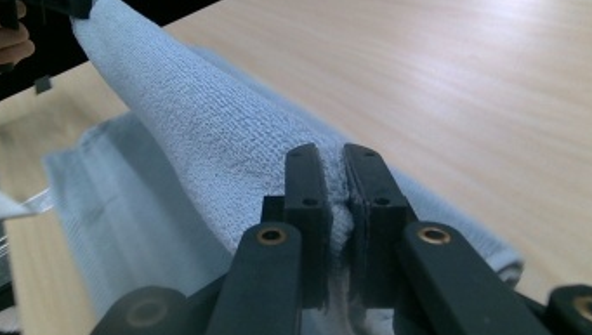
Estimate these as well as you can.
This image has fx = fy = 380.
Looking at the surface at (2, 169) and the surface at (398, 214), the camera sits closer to the surface at (398, 214).
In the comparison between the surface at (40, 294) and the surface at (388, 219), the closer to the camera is the surface at (388, 219).
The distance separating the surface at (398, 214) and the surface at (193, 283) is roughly 19.8 centimeters.
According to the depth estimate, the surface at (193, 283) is 24.3 centimeters from the camera.
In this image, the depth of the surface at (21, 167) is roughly 38.6 centimeters.
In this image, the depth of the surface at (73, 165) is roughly 36.4 centimeters.
